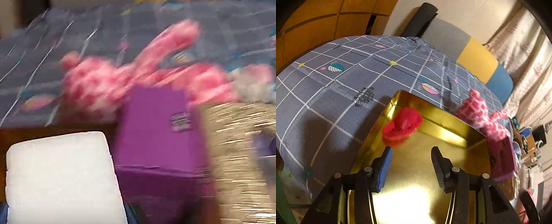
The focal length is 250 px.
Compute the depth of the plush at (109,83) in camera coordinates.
31.5 centimeters or so.
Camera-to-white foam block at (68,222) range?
9.6 centimeters, roughly.
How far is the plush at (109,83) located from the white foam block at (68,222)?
That's roughly 23.4 centimeters.
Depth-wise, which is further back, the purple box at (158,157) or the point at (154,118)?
The point at (154,118) is further.
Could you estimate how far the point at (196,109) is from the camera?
It's about 21.2 centimeters away.
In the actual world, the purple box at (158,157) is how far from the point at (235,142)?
It's about 6.7 centimeters.
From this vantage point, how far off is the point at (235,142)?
About 18.3 centimeters from the camera.
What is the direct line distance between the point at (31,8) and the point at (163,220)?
They're about 116.6 centimeters apart.
